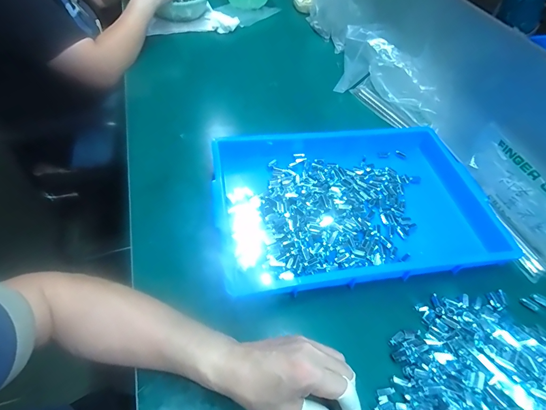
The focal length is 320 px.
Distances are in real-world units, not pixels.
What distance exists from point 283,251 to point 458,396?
10.15 inches

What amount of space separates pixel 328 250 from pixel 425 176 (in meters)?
0.26

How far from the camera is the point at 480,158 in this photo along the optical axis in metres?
0.55

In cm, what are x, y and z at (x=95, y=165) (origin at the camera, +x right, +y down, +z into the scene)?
(-52.3, -11.5, 95.1)

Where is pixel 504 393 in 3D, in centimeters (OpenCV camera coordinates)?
(24.2, 19.8, 33.9)

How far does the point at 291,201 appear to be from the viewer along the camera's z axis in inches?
20.06

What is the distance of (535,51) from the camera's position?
47.7 centimetres

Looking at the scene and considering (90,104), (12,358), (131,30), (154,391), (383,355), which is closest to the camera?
(12,358)

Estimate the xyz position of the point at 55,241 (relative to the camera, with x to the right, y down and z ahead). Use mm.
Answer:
(-724, 121, 1075)

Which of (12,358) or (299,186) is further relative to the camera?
(299,186)

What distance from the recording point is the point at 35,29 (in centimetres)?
69.7

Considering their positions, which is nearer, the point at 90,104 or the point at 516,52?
the point at 516,52

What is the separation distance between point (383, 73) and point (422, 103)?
130 mm

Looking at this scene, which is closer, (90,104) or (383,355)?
(383,355)

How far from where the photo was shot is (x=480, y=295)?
45.3 centimetres

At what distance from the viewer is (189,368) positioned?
0.32 meters

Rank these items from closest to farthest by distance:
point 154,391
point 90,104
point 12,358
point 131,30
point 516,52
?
1. point 12,358
2. point 154,391
3. point 516,52
4. point 131,30
5. point 90,104

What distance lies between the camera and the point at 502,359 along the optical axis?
1.198ft

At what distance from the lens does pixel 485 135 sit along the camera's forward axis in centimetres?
54.1

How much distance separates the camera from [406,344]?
1.314 ft

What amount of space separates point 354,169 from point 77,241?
3.201ft

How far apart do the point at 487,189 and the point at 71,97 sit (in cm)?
96.3

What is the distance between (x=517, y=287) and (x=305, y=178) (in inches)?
13.93
